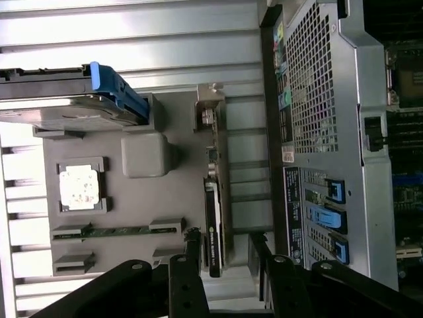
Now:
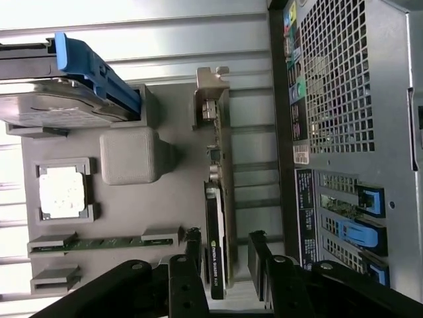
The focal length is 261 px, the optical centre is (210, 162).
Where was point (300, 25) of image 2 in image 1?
[286, 43]
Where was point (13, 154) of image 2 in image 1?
[35, 154]
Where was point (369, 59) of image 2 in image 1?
[333, 79]
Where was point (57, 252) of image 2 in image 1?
[75, 239]
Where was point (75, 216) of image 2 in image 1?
[91, 208]
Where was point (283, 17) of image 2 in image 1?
[273, 33]
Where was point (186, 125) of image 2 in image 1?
[188, 128]
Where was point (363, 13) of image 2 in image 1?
[328, 42]
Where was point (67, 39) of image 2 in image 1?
[99, 66]
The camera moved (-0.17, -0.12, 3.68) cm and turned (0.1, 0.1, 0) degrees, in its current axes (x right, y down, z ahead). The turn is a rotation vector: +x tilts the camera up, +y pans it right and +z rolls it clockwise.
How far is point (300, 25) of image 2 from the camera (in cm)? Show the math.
Match in image 1: (286, 43)
Lens distortion: small
Without the rotation = (286, 43) rotated by (-0.1, -0.1, 0) degrees = (285, 44)
Parallax in y = 44 - 25 = 19 px
Pixels from centre = 44 - 162 = -118 px
Depth = (focal length * move down - pixels from centre * move ahead) / parallax = (261 * (-0.12) - (-118) * 3.68) / 19 = (-31.32 - (-434.24)) / 19 = 402.92 / 19 = 21.2 cm
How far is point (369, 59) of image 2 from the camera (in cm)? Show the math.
Match in image 1: (333, 79)
Lens distortion: small
Without the rotation = (333, 79) rotated by (-0.1, -0.1, 0) degrees = (332, 80)
Parallax in x = 332 - 369 = -37 px
Pixels from centre = 332 - 210 = 122 px
Depth = (focal length * move right - pixels from centre * move ahead) / parallax = (261 * (-0.17) - 122 * 3.68) / (-37) = (-44.37 - 448.96) / (-37) = -493.33 / (-37) = 13.3 cm
